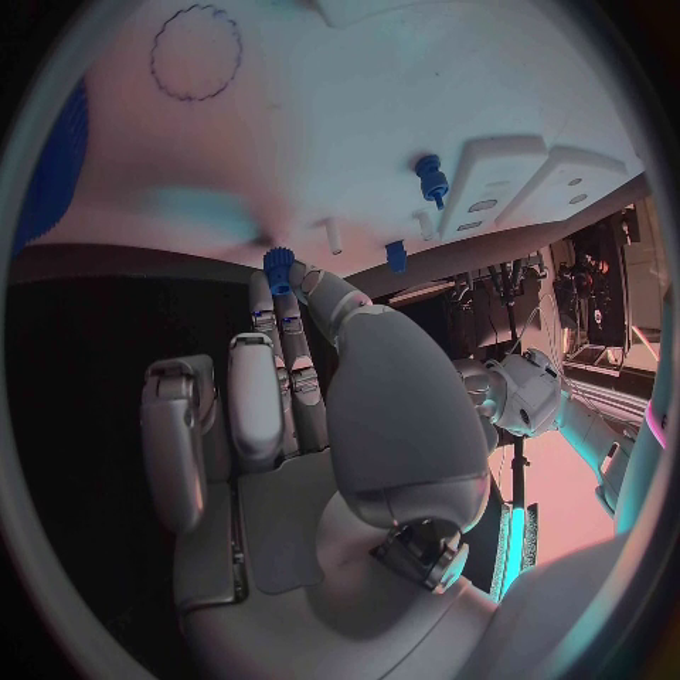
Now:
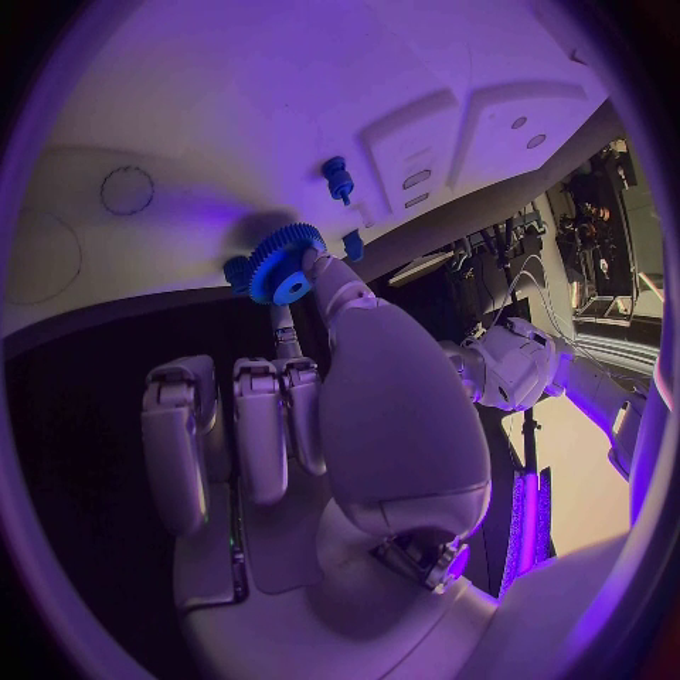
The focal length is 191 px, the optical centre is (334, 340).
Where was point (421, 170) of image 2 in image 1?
[491, 199]
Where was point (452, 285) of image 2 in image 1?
[448, 315]
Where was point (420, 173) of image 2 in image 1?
[488, 201]
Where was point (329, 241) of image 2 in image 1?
[372, 246]
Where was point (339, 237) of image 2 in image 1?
[383, 244]
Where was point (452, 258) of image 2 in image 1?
[453, 288]
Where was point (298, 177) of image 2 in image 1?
[395, 160]
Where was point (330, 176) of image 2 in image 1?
[426, 174]
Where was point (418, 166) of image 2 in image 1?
[492, 194]
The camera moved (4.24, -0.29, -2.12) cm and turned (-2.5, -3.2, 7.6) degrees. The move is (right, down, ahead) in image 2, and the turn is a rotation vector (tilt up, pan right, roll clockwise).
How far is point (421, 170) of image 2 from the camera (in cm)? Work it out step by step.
Match in image 1: (491, 199)
Lens distortion: too large to triangulate
Depth ≈ 10.5 cm
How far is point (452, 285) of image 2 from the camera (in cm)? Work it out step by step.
Match in image 1: (448, 315)
Lens distortion: too large to triangulate
Depth ≈ 215.5 cm
